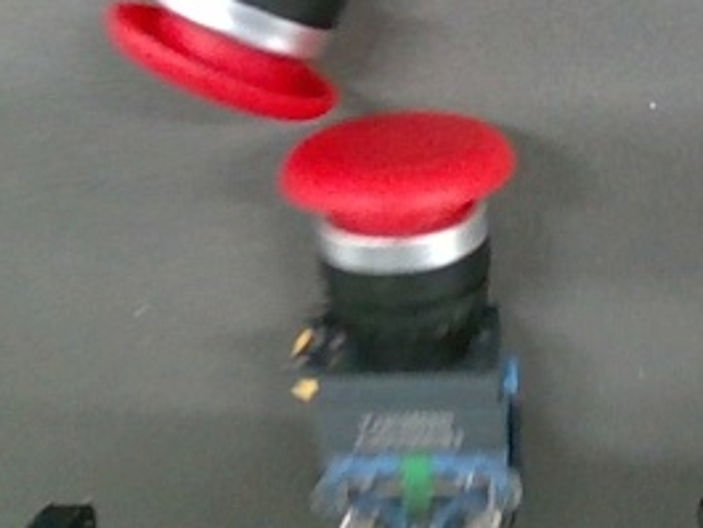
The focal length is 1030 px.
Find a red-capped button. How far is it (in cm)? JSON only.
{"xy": [396, 171], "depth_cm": 16.8}
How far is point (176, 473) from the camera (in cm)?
21.6
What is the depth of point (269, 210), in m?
0.198
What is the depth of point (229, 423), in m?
0.212
